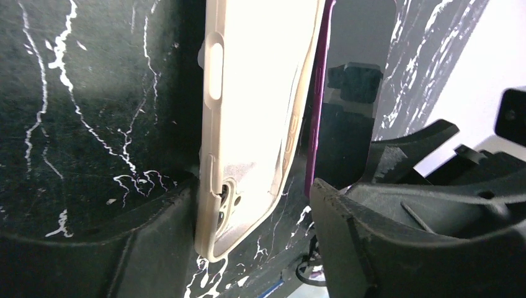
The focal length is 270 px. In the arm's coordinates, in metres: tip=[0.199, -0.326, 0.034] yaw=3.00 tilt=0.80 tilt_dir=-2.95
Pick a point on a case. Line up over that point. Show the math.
Case: pixel (254, 112)
Spot straight below the gripper: (248, 179)
Gap right in the image ≈ 0.005 m
Gap up in the image ≈ 0.040 m
Image right, in the arm's axes = (cos(yaw), sin(yaw)) = (cos(3.00), sin(3.00)) = (-0.990, 0.141)
Image up, in the arm's axes = (-sin(yaw), cos(yaw)) = (-0.141, -0.990)
Move = gap right × image right + gap up × image up = 0.005 × (-0.990, 0.141) + 0.040 × (-0.141, -0.990) = (-0.011, -0.039) m
New position = tip + move = (0.199, -0.326) + (-0.011, -0.039) = (0.188, -0.365) m
Length of the move = √((-0.011)² + (-0.039)²) = 0.041 m
Lined up before moving (within 0.02 m)? 0.041 ≥ 0.02, so no
